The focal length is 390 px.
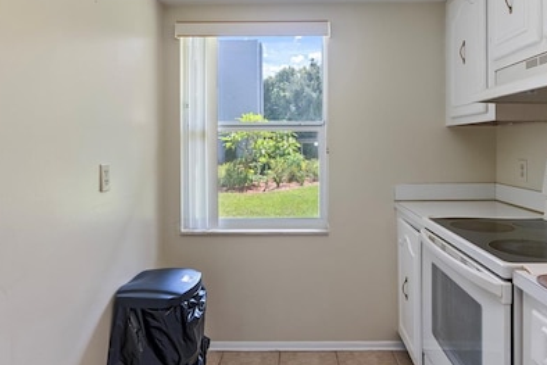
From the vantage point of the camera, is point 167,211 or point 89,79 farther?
point 167,211

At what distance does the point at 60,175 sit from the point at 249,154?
1.34 metres

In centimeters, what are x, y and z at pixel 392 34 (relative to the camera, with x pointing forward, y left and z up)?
(238, -76, 95)

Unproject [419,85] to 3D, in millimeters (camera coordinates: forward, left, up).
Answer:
(2400, -947, 628)

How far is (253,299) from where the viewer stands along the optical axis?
257 centimetres

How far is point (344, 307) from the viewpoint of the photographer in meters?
2.52

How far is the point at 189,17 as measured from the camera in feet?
8.01

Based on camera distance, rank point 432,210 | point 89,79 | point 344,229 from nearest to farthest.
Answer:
point 89,79 → point 432,210 → point 344,229

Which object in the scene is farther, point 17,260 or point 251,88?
point 251,88

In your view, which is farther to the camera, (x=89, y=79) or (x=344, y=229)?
(x=344, y=229)

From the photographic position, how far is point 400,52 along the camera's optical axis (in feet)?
7.83

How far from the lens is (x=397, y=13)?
7.75ft

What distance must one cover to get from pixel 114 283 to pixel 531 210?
2.15 meters

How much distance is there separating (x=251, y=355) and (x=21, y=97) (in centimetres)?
198

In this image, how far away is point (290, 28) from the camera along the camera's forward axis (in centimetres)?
237

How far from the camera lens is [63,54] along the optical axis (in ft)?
4.59

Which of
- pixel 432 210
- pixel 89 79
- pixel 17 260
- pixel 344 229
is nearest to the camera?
pixel 17 260

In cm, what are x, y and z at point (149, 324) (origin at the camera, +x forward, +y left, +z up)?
(183, 55, -62)

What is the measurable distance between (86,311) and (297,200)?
54.8 inches

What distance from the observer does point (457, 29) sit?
7.03 feet

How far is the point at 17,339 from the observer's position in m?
1.23

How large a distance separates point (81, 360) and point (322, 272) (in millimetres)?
1404

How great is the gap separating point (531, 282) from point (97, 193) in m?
1.59
